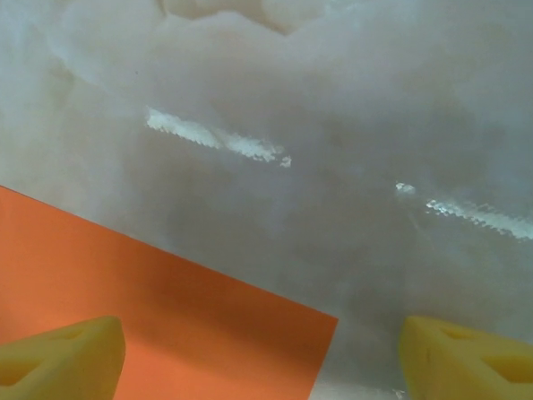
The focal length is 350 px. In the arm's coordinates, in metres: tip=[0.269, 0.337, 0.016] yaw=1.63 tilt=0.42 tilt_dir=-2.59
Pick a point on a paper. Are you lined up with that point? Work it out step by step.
Paper: at (153, 322)
Where the gripper would land: (267, 321)
Gap right in the picture ≈ -0.036 m
Gap up in the picture ≈ -0.004 m
Picture right, in the arm's axes = (cos(yaw), sin(yaw)) = (cos(1.63), sin(1.63)) = (-0.059, 0.998)
Picture up, in the arm's axes = (-sin(yaw), cos(yaw)) = (-0.998, -0.059)
Move = gap right × picture right + gap up × picture up = -0.036 × (-0.059, 0.998) + (-0.004) × (-0.998, -0.059) = (0.006, -0.036) m
New position = tip + move = (0.269, 0.337) + (0.006, -0.036) = (0.275, 0.301) m
Length of the move = √(0.006² + (-0.036)²) = 0.036 m
Lined up (within 0.02 m)? 0.036 ≥ 0.02, so no
